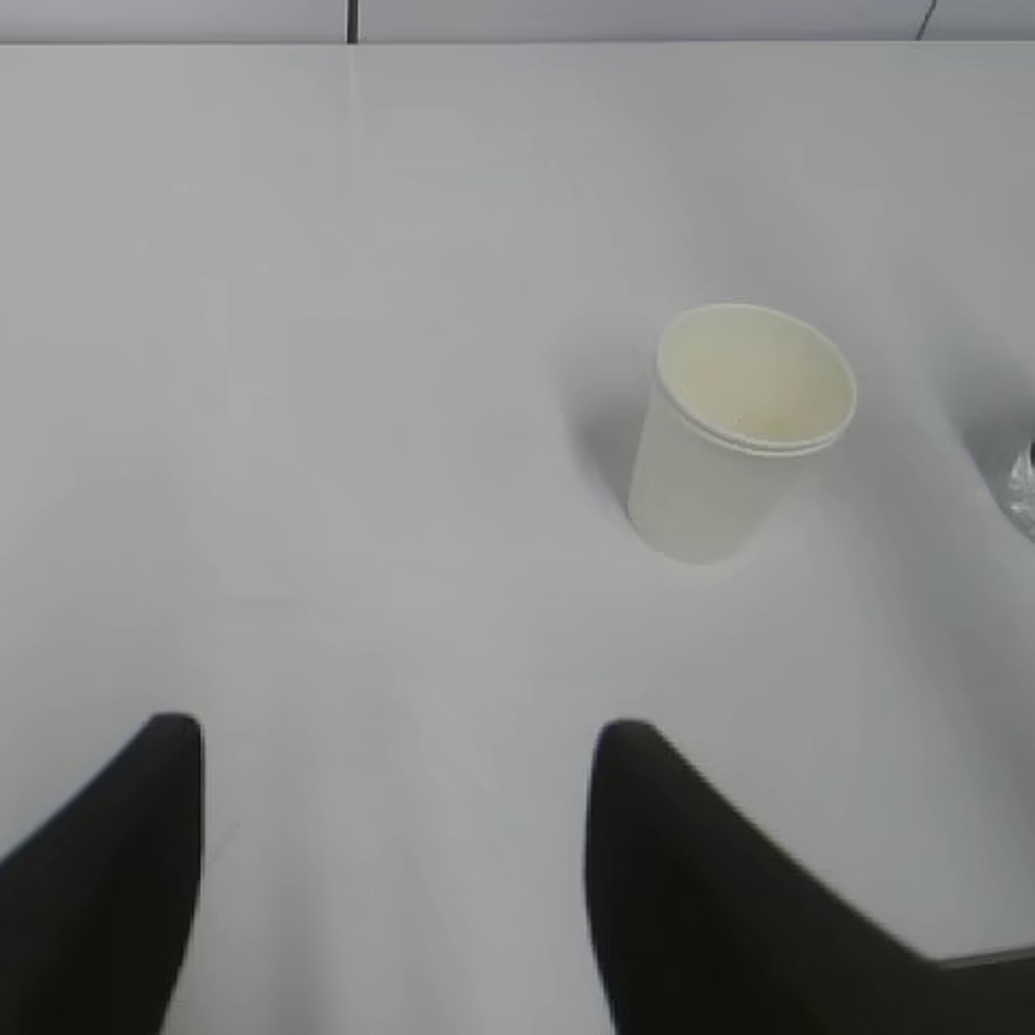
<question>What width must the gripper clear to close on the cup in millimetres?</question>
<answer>59 mm.</answer>
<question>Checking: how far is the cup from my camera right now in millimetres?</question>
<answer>414 mm.</answer>
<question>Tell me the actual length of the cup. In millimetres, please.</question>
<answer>99 mm.</answer>
